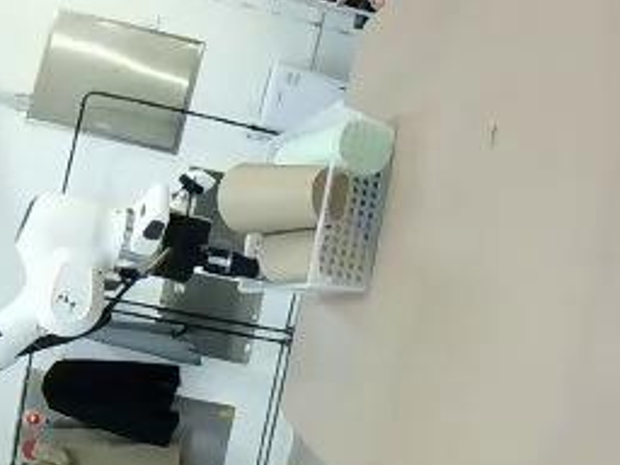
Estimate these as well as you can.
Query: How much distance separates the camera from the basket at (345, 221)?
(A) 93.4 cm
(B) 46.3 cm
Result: (A) 93.4 cm
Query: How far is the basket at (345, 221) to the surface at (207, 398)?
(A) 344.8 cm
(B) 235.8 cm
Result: (A) 344.8 cm
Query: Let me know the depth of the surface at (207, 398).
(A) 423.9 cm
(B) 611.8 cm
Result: (A) 423.9 cm
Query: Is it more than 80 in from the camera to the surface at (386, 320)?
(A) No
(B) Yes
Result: (A) No
